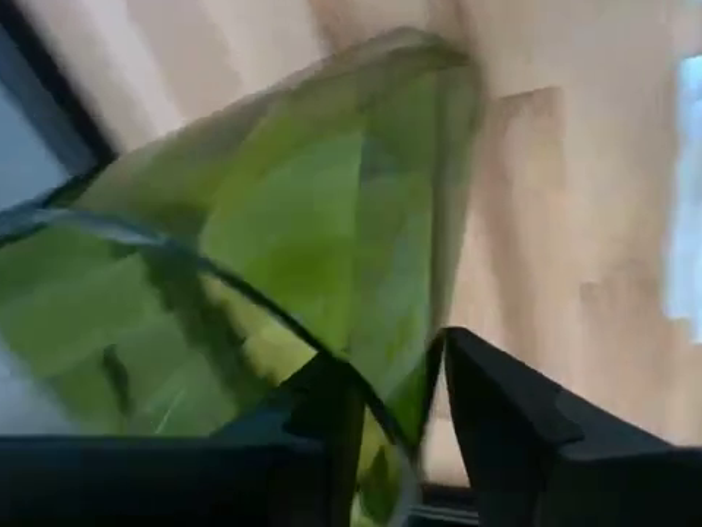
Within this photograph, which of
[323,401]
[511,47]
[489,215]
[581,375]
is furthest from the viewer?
[581,375]

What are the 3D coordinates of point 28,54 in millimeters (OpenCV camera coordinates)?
(-158, -102, 235)

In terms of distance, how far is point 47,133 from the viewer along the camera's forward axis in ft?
0.901

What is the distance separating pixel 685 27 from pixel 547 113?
50 millimetres

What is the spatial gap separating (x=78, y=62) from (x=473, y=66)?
0.197m

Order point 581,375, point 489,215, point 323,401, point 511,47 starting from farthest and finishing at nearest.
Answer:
point 581,375, point 489,215, point 511,47, point 323,401

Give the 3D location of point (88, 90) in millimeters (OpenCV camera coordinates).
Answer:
(-138, -91, 252)

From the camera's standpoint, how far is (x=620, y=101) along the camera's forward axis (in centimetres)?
17.6

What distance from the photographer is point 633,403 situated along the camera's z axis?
0.883 feet

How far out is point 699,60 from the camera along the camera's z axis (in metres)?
0.160

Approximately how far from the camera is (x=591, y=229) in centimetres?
21.1

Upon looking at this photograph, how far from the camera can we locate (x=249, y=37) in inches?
8.20

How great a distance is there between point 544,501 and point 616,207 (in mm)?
177

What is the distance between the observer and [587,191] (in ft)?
0.659

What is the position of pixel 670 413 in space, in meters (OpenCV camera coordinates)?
(0.185, 0.087, 0.265)

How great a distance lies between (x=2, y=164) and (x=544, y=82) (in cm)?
32.1

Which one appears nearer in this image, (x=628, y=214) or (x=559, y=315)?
(x=628, y=214)

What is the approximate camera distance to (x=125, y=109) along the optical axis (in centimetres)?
25.3

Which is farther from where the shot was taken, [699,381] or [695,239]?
[699,381]

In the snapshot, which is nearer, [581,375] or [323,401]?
[323,401]

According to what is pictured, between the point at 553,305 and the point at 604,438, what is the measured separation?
0.664 feet

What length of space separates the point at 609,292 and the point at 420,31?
151mm

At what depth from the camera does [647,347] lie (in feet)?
0.793
